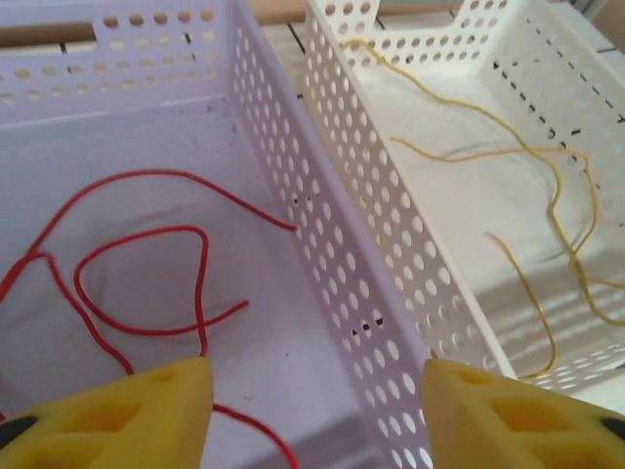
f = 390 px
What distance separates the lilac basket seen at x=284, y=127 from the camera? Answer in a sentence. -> The lilac basket seen at x=284, y=127 sits 22.1 centimeters from the camera.
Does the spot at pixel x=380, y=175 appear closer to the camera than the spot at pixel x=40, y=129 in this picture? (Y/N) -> Y
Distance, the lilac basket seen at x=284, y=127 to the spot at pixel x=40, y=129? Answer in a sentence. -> Taking depth into account, the lilac basket seen at x=284, y=127 and the spot at pixel x=40, y=129 are 17.7 centimeters apart.
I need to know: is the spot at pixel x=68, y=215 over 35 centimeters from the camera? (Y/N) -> N
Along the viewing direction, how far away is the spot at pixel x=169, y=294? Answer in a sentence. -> The spot at pixel x=169, y=294 appears at a camera distance of 22.5 centimeters.
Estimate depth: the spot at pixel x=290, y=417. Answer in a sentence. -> The picture puts the spot at pixel x=290, y=417 at a depth of 20.5 centimeters.
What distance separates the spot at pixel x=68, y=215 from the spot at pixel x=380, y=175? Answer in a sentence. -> Measured point to point, the spot at pixel x=68, y=215 and the spot at pixel x=380, y=175 are 19.2 centimeters apart.
